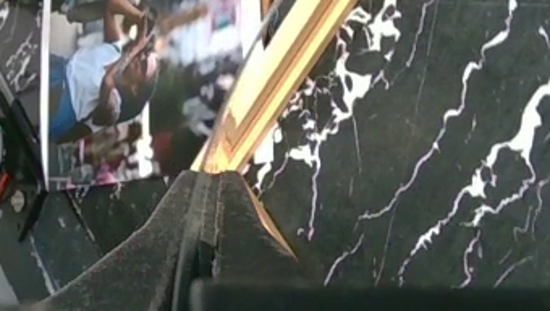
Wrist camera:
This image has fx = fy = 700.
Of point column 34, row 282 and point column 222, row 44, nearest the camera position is point column 222, row 44.
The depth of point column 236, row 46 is 0.438 m.
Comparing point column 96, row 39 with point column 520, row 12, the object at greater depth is point column 96, row 39.
